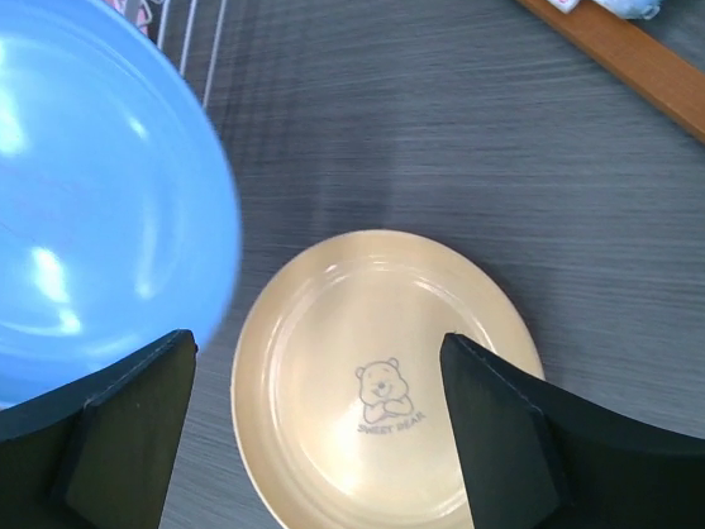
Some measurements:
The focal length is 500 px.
Q1. Please estimate how far the light blue plate located at column 79, row 219 lies ahead of the gripper tips along its pointing axis. I need it in cm.
A1. ~8.3cm.

Q2. Tell me whether the light blue plate located at column 79, row 219 is left or right of the end effector.
A2. Left.

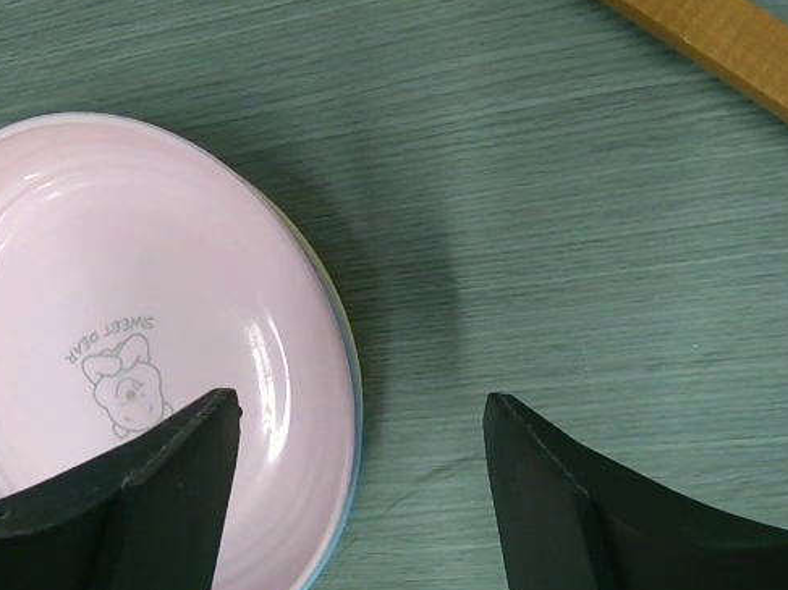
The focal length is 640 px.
Q3. Please estimate how far the pink plate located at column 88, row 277 lies ahead of the gripper tips along its pointing axis. I need it in cm.
A3. ~8.5cm.

Q4. Tell me whether the pink plate is left or right of the end effector.
A4. Left.

